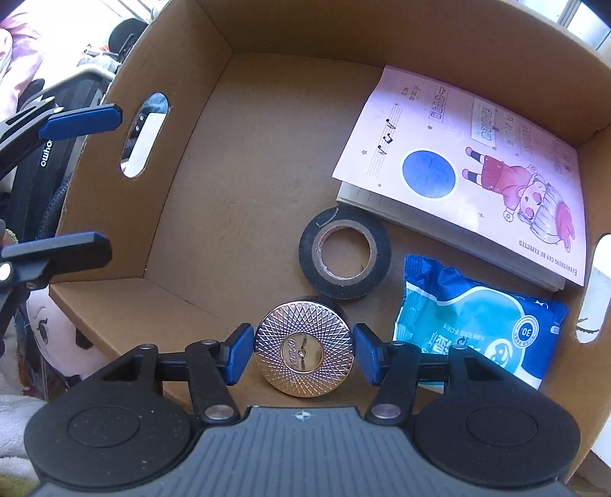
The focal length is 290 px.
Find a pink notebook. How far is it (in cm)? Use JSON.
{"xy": [427, 147], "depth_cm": 16.0}
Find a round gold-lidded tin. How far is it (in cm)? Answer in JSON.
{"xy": [304, 347], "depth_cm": 11.5}
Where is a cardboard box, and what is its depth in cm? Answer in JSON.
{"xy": [268, 85], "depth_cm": 23.3}
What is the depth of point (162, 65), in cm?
18.4
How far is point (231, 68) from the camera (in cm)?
24.8
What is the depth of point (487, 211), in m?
0.14
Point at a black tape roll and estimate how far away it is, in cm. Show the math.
Pixel: (332, 220)
Endpoints: (311, 285), (377, 219)
Size in the image = √((377 - 311)² + (285 - 219)²) = 93 px
Real size ≈ 6.5 cm
Depth = focal length × real size / size in the image = 290 × 6.5 / 93 = 20.3 cm
